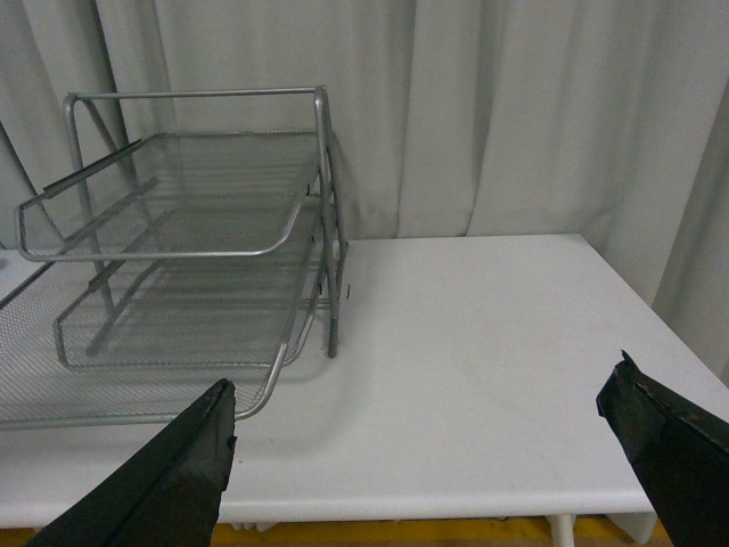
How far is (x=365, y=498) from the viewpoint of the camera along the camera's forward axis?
35.9 centimetres

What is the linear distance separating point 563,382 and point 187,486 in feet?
1.50

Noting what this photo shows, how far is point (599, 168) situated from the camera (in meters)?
0.67

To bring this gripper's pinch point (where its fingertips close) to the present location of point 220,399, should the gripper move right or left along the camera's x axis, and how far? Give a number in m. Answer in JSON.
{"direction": "left", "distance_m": 0.037}

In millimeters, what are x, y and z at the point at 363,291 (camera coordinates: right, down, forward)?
(-1, 16, 613)

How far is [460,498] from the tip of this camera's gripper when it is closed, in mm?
305

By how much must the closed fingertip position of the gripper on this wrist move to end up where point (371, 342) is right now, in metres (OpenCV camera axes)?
(0.000, 0.051, 0.422)

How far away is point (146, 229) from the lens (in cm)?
51.5

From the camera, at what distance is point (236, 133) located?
63.9 centimetres

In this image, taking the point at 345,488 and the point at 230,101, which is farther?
the point at 230,101

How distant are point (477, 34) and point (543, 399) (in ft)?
1.46

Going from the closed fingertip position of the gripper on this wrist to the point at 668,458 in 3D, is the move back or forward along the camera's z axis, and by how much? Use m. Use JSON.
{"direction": "back", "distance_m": 0.019}

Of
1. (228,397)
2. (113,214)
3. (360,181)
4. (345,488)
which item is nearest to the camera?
(228,397)

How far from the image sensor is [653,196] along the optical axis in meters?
0.62

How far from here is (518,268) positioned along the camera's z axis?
25.89 inches

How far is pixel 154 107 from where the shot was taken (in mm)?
619

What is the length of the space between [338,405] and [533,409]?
188 millimetres

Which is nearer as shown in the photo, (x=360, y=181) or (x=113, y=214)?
(x=113, y=214)

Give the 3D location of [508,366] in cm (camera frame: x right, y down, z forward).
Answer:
(15.4, 9.4, 48.5)

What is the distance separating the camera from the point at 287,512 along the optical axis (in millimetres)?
355

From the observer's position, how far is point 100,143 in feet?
2.09

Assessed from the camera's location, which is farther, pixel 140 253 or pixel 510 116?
pixel 510 116

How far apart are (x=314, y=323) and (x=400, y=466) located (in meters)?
0.22

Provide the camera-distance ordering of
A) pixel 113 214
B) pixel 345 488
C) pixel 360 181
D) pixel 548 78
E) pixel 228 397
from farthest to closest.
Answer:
1. pixel 360 181
2. pixel 548 78
3. pixel 113 214
4. pixel 345 488
5. pixel 228 397

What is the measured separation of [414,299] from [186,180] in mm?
381

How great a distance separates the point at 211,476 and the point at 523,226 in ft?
2.33

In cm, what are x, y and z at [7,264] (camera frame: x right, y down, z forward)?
(-54.8, -2.1, 68.8)
